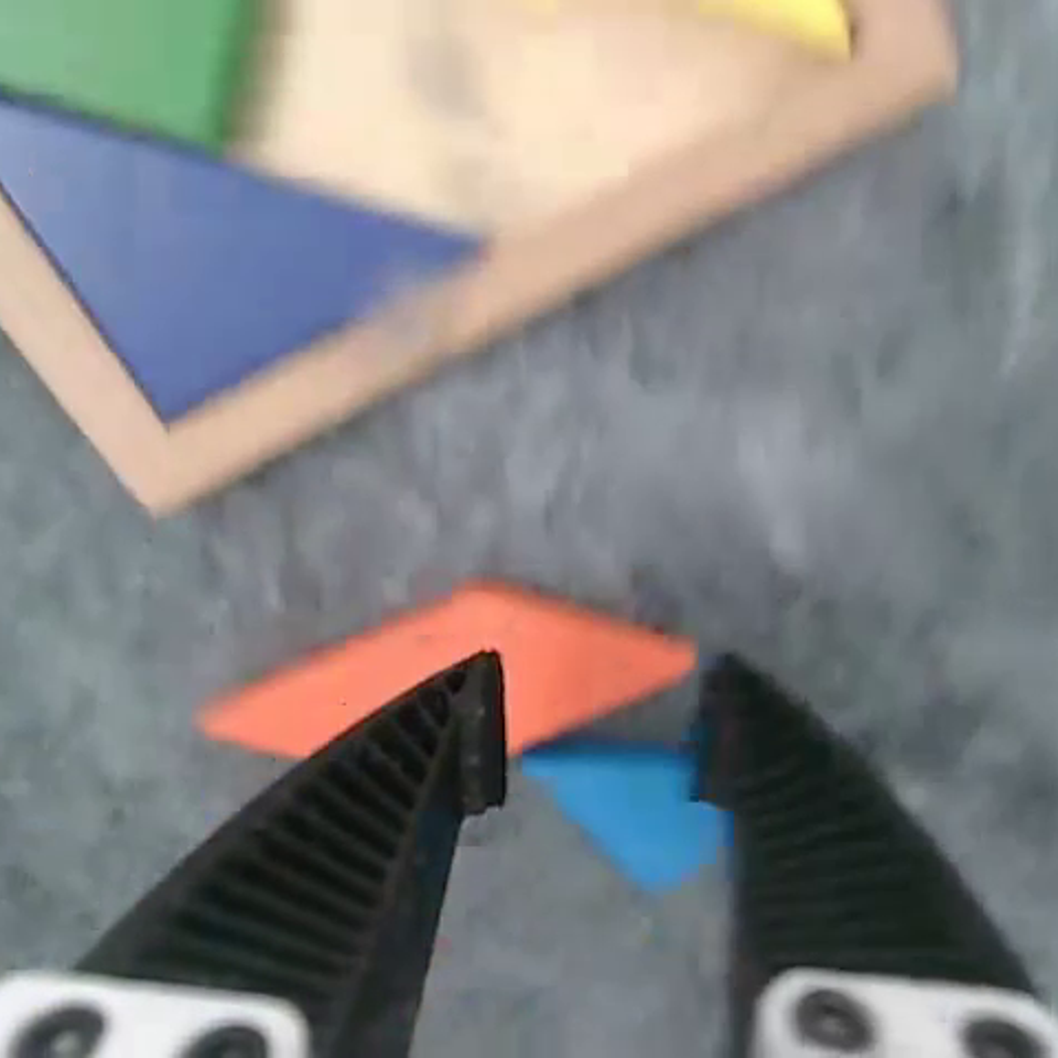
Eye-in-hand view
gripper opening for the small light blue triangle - 0.022 m
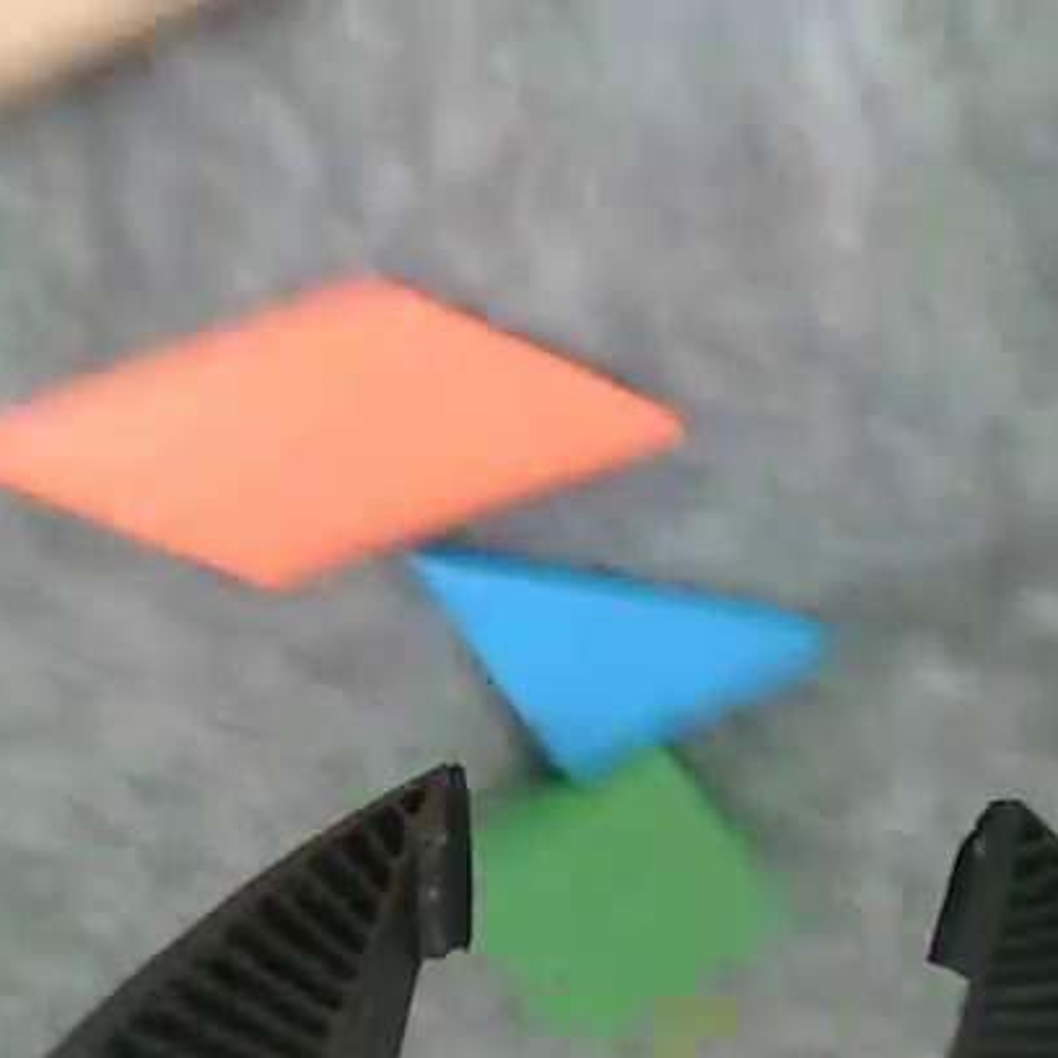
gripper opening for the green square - 0.035 m
